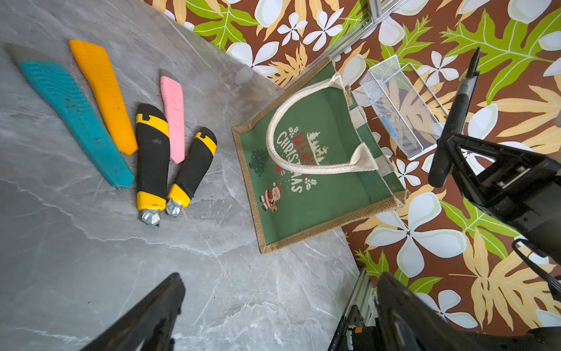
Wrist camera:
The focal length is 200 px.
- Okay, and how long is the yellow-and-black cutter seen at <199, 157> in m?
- 0.152 m
